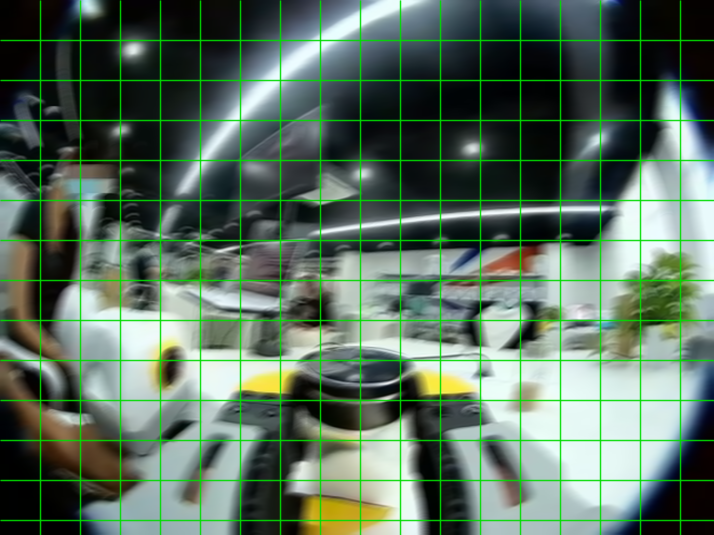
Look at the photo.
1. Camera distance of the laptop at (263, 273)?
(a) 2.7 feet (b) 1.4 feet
(a)
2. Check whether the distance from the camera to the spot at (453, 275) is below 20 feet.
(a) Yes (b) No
(a)
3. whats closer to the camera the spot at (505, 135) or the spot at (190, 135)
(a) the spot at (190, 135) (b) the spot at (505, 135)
(b)
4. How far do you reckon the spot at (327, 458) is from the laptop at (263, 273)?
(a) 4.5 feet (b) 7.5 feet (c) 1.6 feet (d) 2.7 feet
(d)
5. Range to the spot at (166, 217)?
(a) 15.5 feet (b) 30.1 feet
(a)
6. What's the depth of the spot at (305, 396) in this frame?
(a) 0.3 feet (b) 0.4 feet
(a)
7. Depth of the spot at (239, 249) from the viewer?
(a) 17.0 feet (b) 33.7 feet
(a)
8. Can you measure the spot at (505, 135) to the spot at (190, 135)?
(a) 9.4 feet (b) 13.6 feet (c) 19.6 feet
(b)
